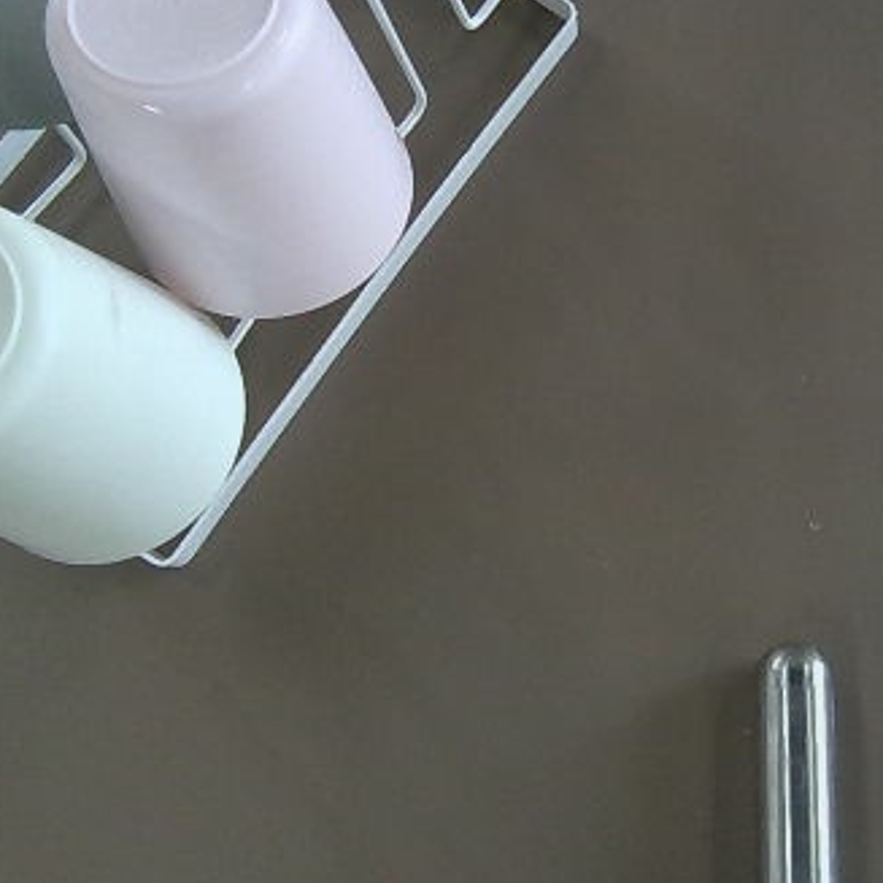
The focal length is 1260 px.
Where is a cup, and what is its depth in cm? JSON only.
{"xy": [241, 133], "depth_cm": 27.3}
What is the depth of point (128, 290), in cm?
28.7
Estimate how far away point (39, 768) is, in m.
0.395
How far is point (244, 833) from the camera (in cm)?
39.2
